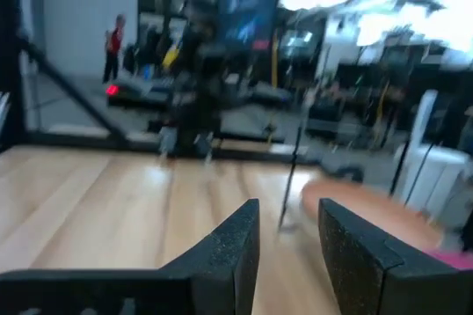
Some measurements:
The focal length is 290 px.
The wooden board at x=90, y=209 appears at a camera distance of 0.437 m.
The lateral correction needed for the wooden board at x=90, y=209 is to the left.
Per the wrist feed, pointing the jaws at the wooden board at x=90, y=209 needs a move down.
